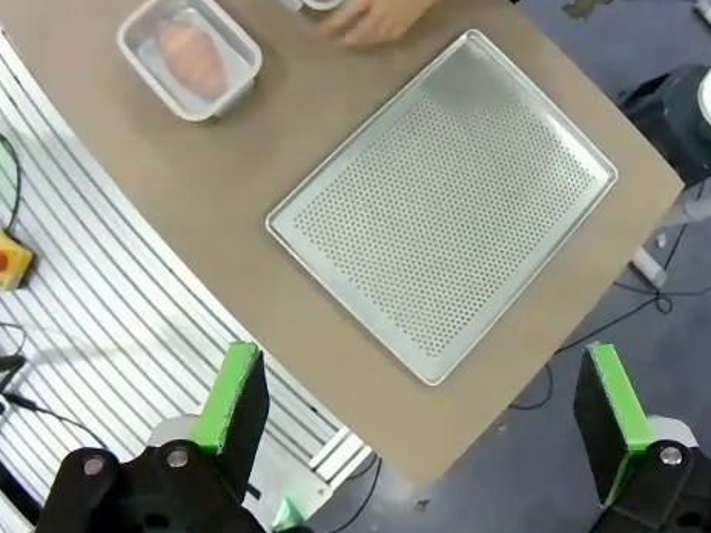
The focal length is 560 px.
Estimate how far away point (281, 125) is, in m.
0.722
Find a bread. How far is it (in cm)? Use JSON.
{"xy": [189, 51], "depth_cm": 67.6}
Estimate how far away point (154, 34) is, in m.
0.703
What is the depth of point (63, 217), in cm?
77.8
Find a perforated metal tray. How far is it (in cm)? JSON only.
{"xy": [430, 218], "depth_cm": 73.2}
